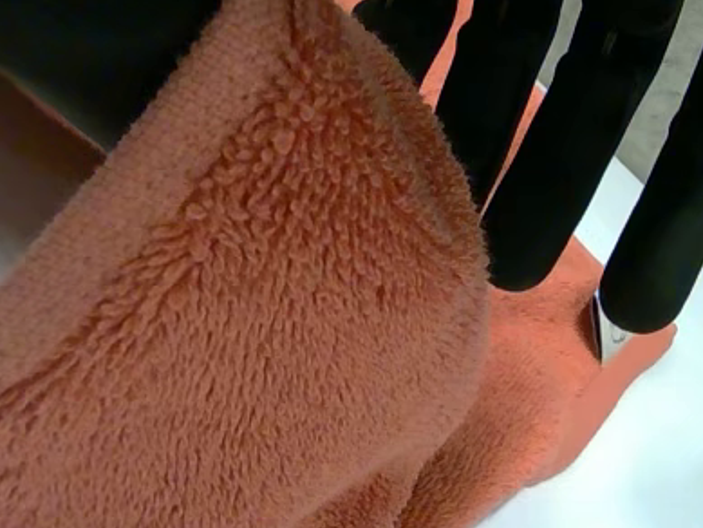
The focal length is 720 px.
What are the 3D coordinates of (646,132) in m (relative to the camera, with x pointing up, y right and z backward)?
(0.114, 0.255, -0.600)

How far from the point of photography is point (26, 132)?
0.725 feet

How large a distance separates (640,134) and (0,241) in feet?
1.79

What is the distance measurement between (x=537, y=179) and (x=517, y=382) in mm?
142

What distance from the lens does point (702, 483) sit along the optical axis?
290 millimetres

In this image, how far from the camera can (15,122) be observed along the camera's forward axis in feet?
0.73

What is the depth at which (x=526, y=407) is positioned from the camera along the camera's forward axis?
24.6 centimetres

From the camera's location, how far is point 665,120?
588 millimetres

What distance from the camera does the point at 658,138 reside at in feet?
1.95

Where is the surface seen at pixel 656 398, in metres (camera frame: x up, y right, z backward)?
(-0.064, 0.145, -0.323)

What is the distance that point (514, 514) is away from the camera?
21.5 cm

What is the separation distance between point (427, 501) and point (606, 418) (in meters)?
0.12

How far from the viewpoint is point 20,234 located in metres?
0.20

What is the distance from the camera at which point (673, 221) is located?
117 mm

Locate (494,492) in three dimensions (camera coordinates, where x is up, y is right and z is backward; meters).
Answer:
(-0.070, 0.044, -0.212)
